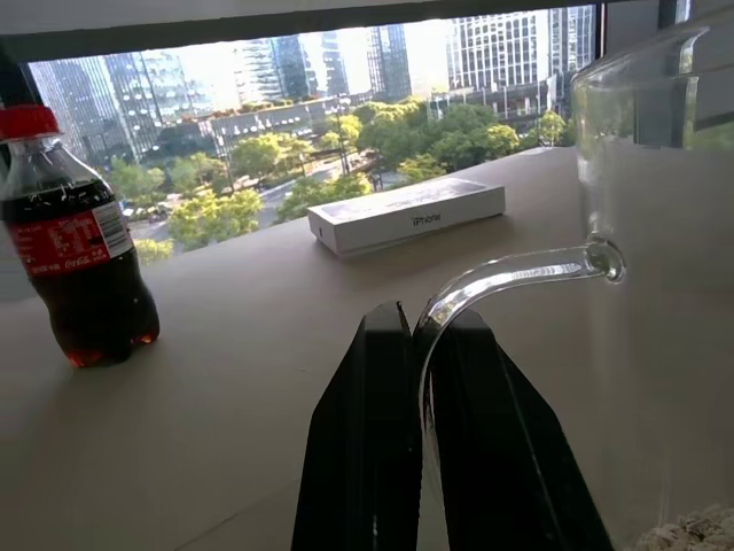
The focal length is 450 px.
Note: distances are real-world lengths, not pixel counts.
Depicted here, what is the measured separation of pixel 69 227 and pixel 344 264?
20.3 centimetres

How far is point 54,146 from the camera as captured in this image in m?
0.249

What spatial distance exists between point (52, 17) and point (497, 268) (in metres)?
0.617

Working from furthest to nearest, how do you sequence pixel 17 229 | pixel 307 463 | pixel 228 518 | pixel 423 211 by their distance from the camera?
pixel 423 211 → pixel 17 229 → pixel 228 518 → pixel 307 463

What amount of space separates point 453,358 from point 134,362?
0.268m

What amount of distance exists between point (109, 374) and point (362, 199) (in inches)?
11.65

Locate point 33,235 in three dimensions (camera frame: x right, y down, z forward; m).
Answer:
(-0.180, -0.023, 0.238)

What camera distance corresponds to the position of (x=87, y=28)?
504 mm

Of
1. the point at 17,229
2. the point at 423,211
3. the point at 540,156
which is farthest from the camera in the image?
the point at 540,156

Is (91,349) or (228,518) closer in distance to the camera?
(228,518)

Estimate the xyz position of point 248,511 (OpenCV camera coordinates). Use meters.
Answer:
(-0.043, 0.081, 0.155)

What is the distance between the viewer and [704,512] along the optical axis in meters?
0.118

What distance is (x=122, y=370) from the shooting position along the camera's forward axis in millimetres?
275

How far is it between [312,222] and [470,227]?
16.1cm

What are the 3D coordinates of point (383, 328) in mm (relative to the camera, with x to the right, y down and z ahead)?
(2, 9, 79)

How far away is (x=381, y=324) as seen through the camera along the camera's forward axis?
3.14 inches

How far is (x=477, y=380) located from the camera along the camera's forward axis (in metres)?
0.069

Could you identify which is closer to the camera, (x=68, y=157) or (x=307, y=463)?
(x=307, y=463)

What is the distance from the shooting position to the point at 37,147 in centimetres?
24.3

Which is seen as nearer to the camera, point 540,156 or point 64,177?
point 64,177

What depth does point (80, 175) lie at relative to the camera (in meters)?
0.250

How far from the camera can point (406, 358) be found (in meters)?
0.073

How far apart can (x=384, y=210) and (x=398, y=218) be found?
0.016 meters
